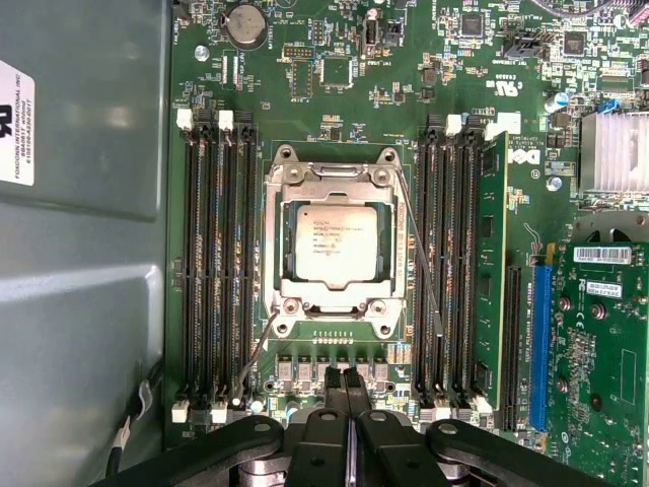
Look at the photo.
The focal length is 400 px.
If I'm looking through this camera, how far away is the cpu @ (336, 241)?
21.1 centimeters
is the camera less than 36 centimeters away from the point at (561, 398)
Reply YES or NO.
YES
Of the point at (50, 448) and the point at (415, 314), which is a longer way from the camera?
the point at (415, 314)
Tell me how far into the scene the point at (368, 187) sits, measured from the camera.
21.3 centimeters
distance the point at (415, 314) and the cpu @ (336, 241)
6.0 centimeters
